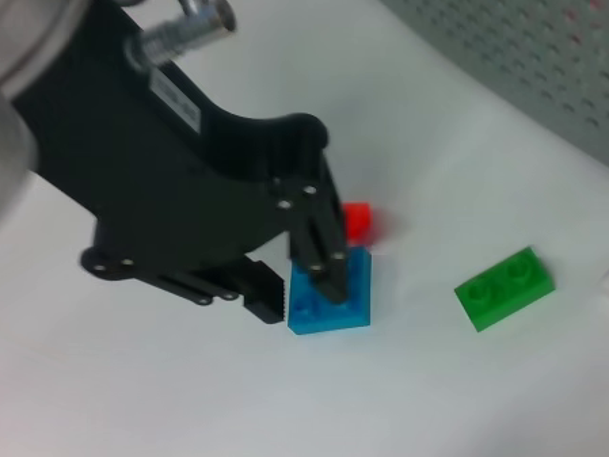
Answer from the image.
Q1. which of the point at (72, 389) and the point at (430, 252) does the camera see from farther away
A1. point at (72, 389)

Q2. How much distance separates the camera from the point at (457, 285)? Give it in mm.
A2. 302

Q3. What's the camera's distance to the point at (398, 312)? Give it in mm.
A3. 308

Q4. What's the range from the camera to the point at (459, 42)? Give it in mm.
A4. 308

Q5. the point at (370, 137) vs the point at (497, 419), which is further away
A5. point at (370, 137)

